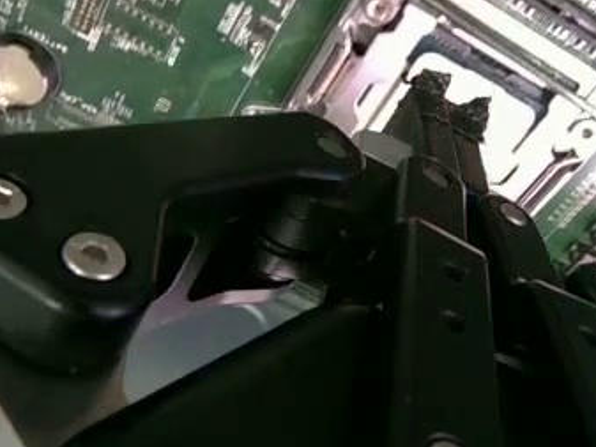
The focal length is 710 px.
farther from camera: point (x=469, y=205) or point (x=453, y=13)? Tell me briefly.
Point (x=453, y=13), by depth.
Tell me how far it is between point (x=556, y=106) and point (x=152, y=158). Tell me briefly.
It's about 5.2 in.
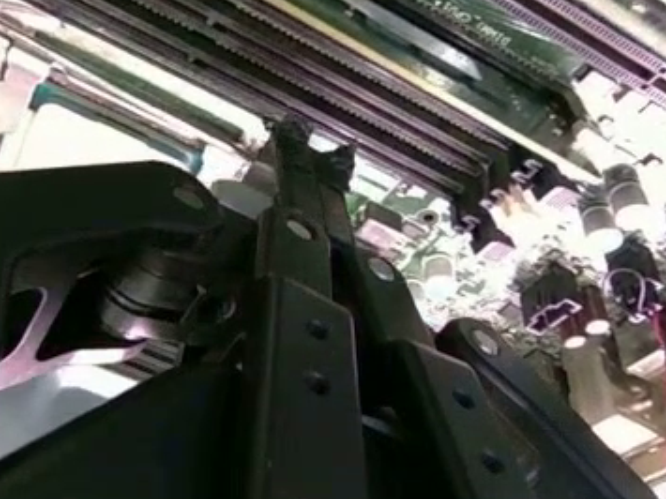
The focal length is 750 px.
farther from camera: point (x=263, y=229) or point (x=149, y=44)? Tell me briefly.
Point (x=149, y=44), by depth.
Tell me how far it is between point (x=565, y=98) and point (x=149, y=44). Tell me briefly.
It's about 3.4 in.
